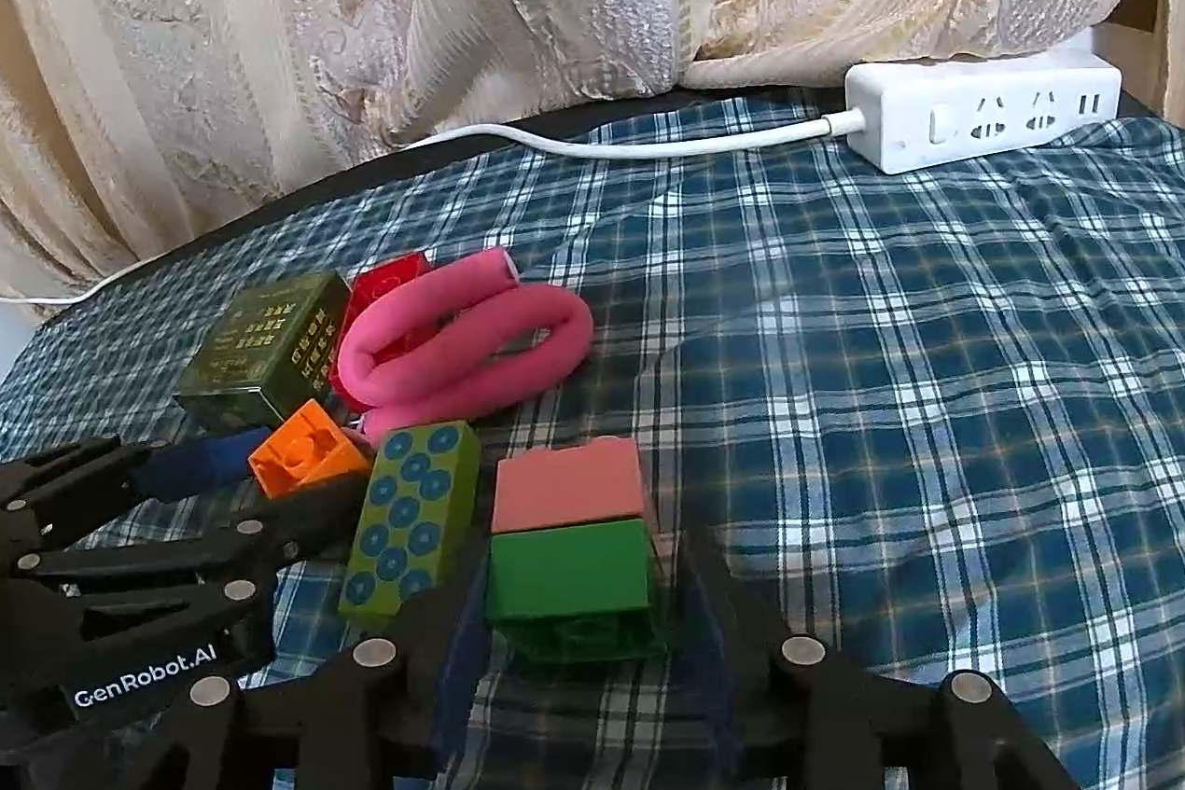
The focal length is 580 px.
Prompt: From where the camera stands, is the green cube @ (577,593) or the white power strip @ (928,113) closer?
Response: The green cube

Prompt: How far is the plaid cloth @ (1011,416) located from the green cube @ (577,593), in centimetres?
Response: 12.6 centimeters

Prompt: Work out how long the pink block @ (545,488) is. [centimetres]
Response: 3.1 centimeters

